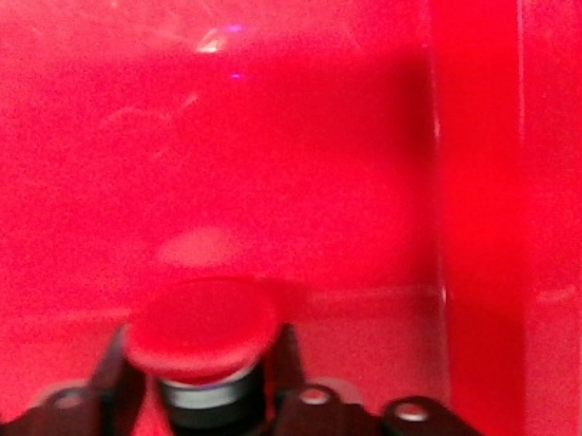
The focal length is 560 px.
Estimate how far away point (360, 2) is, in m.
0.141
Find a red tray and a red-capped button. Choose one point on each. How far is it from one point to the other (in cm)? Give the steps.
Red tray: pixel (99, 63), depth: about 14.7 cm
Red-capped button: pixel (201, 332), depth: about 12.8 cm
Difference in the image plane: about 7.1 cm
Depth difference = 14.7 - 12.8 = 1.9 cm
Distance = sqrt(difference in the image plane^2 + depth difference^2) = sqrt(7.1^2 + 1.9^2) = 7.3 cm
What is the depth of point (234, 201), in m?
0.157
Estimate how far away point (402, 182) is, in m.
0.154
